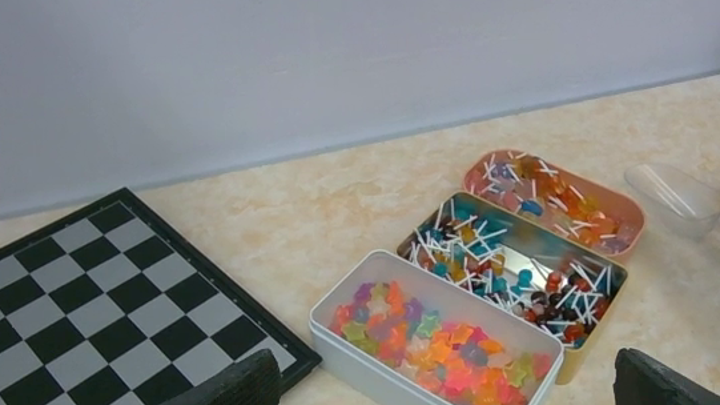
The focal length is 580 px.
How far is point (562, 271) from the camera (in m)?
0.554
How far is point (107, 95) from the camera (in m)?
0.577
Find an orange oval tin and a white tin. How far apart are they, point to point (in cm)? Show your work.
Orange oval tin: pixel (552, 199), depth ~ 61.5 cm
White tin: pixel (442, 349), depth ~ 49.5 cm
Gap in the image plane ~ 18.8 cm
Depth gap = 61.5 - 49.5 = 12.0 cm
Total distance = sqrt(gap in the image plane**2 + depth gap**2) = sqrt(18.8**2 + 12.0**2) = 22.3 cm
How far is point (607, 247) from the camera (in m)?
0.568
